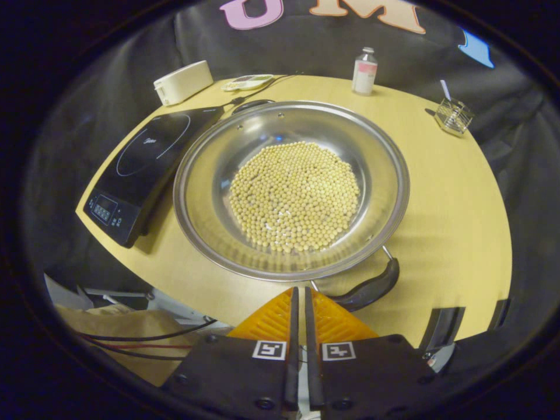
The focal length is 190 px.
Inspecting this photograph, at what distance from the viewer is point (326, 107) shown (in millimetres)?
243

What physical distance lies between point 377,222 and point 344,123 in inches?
6.97

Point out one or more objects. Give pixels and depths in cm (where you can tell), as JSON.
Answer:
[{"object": "cooktop", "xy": [144, 161]}, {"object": "table", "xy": [455, 198], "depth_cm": 21.8}, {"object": "bottle", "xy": [364, 70]}, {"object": "pot", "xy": [291, 188], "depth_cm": 25.5}]

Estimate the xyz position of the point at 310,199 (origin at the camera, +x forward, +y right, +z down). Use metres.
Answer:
(0.244, 0.039, -0.015)

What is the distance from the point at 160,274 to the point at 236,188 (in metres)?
0.189

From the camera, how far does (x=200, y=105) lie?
0.485 meters

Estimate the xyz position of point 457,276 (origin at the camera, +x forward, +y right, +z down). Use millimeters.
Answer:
(157, 246, 108)

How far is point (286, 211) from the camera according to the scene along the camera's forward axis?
0.239 metres

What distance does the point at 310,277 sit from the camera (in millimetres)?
148

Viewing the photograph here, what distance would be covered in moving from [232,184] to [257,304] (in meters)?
0.186

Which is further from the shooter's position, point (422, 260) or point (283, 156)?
point (283, 156)

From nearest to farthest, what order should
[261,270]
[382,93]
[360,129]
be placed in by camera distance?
[261,270], [360,129], [382,93]

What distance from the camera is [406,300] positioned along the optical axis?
0.163 m

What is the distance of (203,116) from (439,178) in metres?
0.481

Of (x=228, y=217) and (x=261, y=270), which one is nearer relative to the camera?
(x=261, y=270)

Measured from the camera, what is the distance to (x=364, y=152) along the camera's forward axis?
0.238 m

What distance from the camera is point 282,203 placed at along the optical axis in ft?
0.803

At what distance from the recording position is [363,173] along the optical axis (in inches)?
9.42
